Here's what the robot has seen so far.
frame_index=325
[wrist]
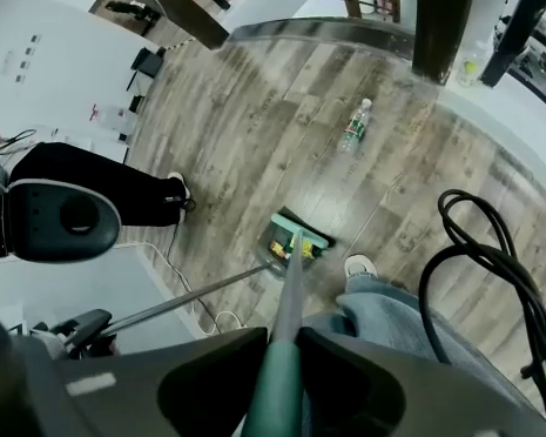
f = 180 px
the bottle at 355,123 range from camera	60.6cm
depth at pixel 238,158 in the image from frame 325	95.9cm
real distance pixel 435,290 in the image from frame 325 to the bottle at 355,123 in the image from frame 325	70.6cm
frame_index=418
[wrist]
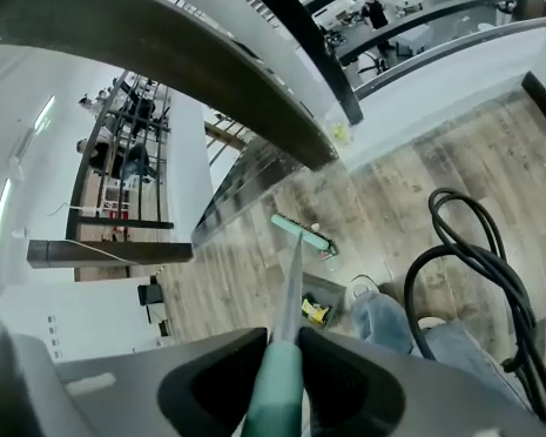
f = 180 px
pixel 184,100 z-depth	276.3cm
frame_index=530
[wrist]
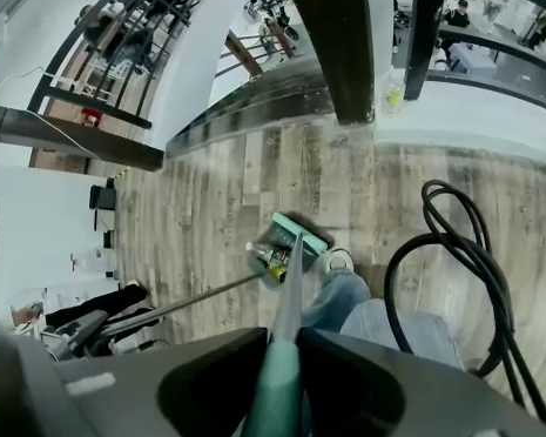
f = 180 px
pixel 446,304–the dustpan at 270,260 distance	79.3cm
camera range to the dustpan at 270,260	79.9cm
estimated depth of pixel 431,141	54.7cm
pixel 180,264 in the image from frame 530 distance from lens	116.9cm
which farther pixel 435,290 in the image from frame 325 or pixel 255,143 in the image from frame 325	pixel 255,143 in the image from frame 325
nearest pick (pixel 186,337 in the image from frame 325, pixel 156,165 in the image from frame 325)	pixel 186,337 in the image from frame 325
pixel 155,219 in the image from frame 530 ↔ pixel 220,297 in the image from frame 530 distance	90.1cm
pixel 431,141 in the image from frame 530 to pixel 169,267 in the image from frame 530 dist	172.2cm
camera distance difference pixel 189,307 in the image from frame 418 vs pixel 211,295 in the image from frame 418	25.9cm
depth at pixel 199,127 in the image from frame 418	264.8cm
